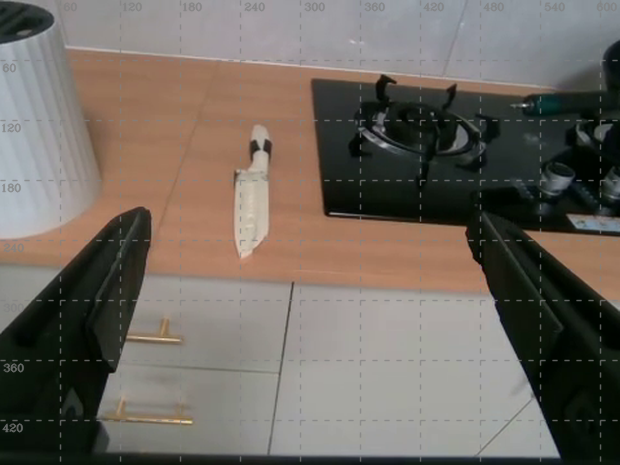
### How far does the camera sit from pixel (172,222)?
48.9 centimetres

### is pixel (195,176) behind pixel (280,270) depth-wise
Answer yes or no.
yes

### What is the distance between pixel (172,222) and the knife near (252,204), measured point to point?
9.7 centimetres

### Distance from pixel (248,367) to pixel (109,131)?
42.6 centimetres

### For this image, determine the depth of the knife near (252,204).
51.2 centimetres

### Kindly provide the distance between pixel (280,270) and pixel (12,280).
32.2 centimetres

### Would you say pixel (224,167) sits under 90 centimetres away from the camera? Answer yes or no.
yes

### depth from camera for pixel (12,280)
47.9 centimetres

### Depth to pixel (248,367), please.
67.9 centimetres

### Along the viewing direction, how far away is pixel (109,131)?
61.2 centimetres

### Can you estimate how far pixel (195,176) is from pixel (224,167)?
4.4 centimetres

